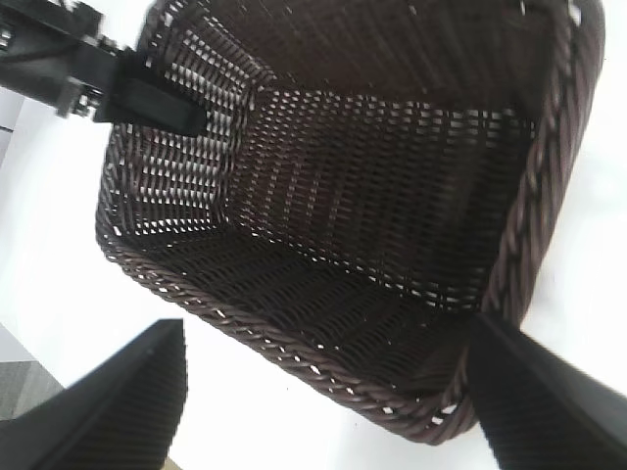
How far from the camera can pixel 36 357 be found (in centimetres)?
56.0

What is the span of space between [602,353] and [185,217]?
11.47 inches

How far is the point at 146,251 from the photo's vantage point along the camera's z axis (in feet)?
1.097

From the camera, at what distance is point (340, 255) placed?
348 millimetres

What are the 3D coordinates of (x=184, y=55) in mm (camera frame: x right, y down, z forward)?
(-94, -122, 363)

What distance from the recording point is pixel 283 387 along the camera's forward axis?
36.5 centimetres

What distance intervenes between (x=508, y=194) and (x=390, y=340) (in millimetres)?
117

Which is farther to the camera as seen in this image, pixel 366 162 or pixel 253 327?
pixel 366 162

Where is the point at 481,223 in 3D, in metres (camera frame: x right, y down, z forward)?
(0.100, -0.001, 0.306)

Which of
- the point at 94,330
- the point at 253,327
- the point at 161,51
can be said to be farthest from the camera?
the point at 94,330

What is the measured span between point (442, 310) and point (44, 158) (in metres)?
0.544

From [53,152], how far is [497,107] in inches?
21.20

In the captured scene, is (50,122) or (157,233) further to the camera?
(50,122)

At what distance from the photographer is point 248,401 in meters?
0.382

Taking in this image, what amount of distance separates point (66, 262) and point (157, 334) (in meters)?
0.518

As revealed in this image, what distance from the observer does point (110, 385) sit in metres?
0.088

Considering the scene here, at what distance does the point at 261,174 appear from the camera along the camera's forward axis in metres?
0.401

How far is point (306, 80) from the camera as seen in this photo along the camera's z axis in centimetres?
38.7

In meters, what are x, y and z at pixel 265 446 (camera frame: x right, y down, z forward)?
(-0.037, 0.160, 0.366)

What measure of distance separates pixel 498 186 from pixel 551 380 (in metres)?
0.235

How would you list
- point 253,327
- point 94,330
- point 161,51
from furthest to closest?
point 94,330, point 161,51, point 253,327

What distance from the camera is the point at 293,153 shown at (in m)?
0.388

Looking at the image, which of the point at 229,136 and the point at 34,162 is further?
the point at 34,162
